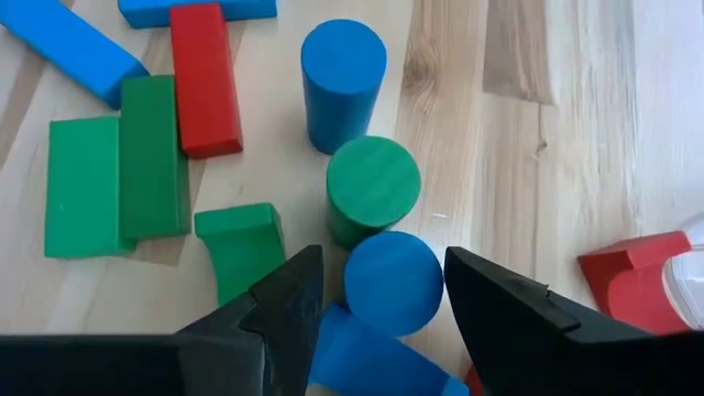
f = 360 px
- If something is placed just right of the upright blue cylinder located at 394,284 in the picture, is it on the side of the upright blue cylinder located at 394,284 that faces the red bar? Format: JSON
- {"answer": "no"}
- Does moving the green arch block located at 242,248 to the image centre require increasing its x-coordinate? Format: JSON
- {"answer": "yes"}
- If the picture loses rows of pixels from its bottom, does the upright blue cylinder located at 394,284 outlast the red bar? Format: JSON
- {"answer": "no"}
- Suppose the picture is rotated 360 degrees. Which side of the gripper would the green arch block located at 242,248 then be on, left or right? Format: JSON
- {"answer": "left"}
- In a depth map where nearer surfaces are rendered brighter, which of the upright green cylinder located at 374,187 or the red bar would appear brighter? Format: JSON
- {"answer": "the upright green cylinder"}
- Which of the gripper's sides, right or left, faces the red bar from the wrist camera's view? Format: JSON
- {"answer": "left"}
